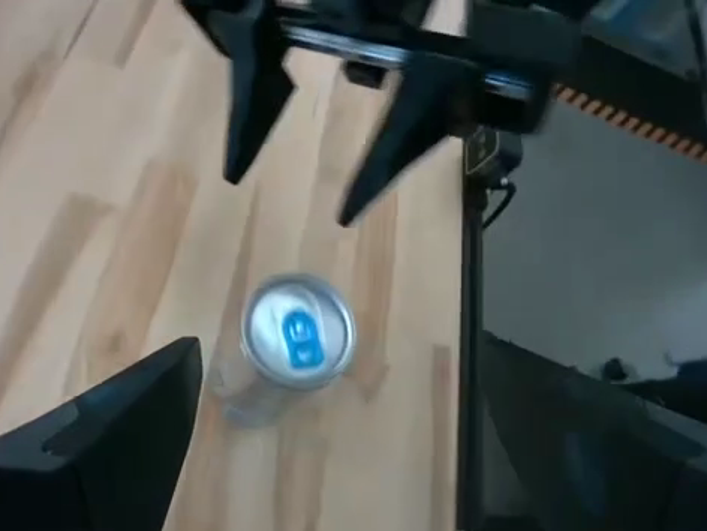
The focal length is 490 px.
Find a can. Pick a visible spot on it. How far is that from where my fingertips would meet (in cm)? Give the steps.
Where the fingertips would meet: at (342, 359), depth ≈ 11.0 cm
Can: at (298, 327), depth ≈ 21.3 cm
Forward = object depth − fingertip depth = 21.3 − 11.0 = 10.3 cm
Right of the fingertips ≈ -1.0 cm
Down from the fingertips ≈ 0.4 cm
Distance = √(forward² + right² + down²) = √(10.3² + (-1.0)² + 0.4²) = 10.4 cm
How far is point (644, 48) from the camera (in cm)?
221.6
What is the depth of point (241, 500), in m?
0.305
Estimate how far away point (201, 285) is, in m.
0.350
